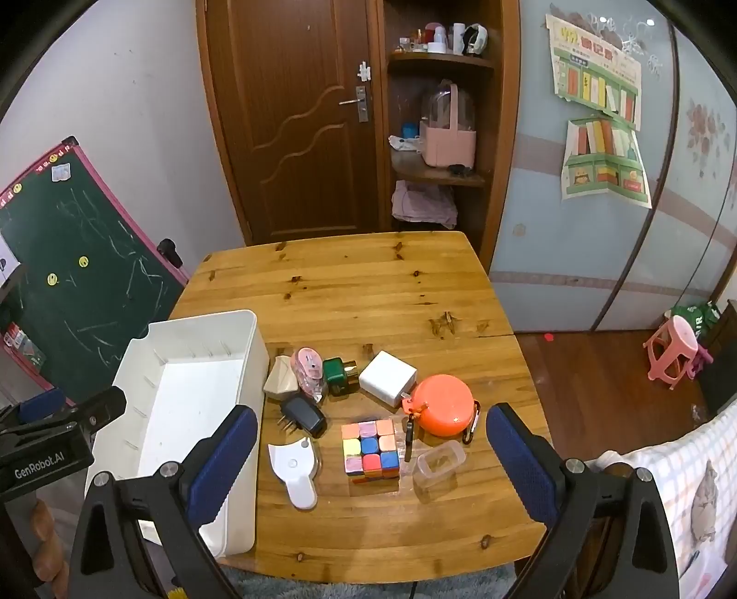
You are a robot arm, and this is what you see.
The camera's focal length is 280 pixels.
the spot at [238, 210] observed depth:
1452 millimetres
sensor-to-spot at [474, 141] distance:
768 millimetres
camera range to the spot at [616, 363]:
1059 millimetres
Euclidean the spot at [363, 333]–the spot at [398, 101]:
1203 millimetres
